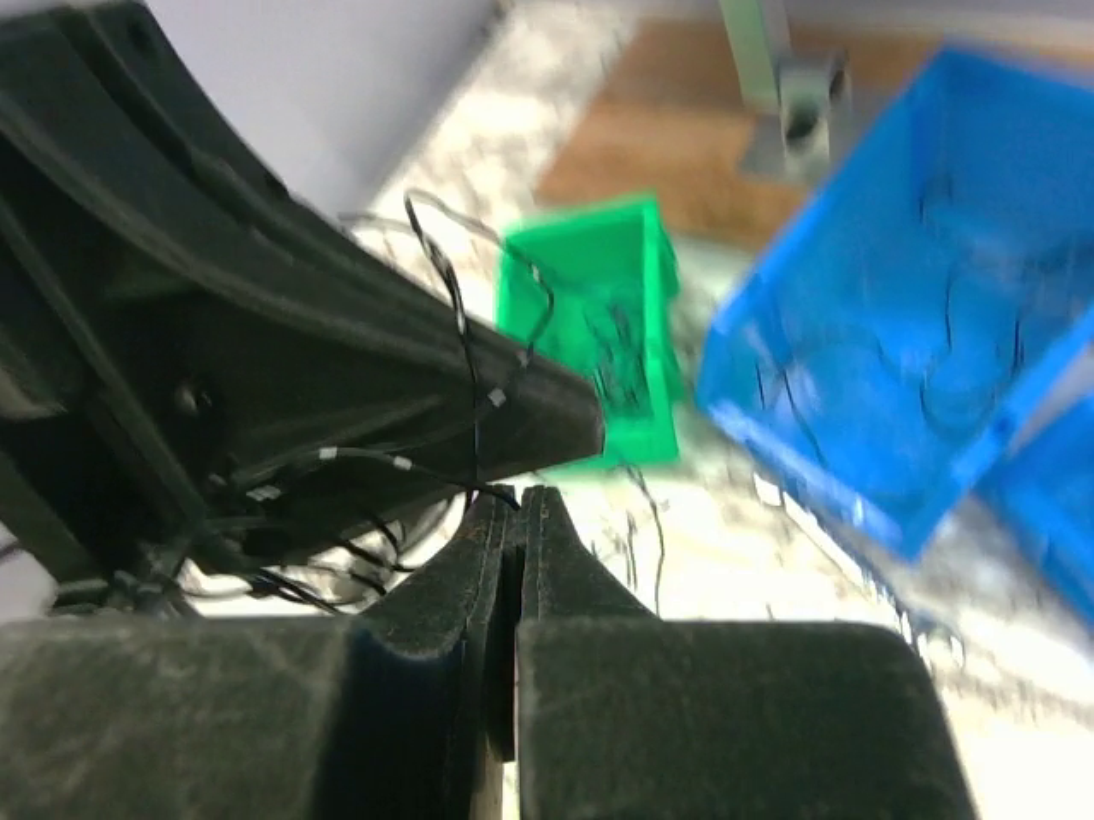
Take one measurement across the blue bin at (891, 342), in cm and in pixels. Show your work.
Real span: about 15.0 cm
Edge pixels: (819, 192), (1050, 384)
Span in pixels = sqrt((1050 - 819)^2 + (384 - 192)^2) = 300 px
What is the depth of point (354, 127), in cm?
72.0
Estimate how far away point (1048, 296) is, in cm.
39.9
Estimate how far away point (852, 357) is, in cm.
43.8
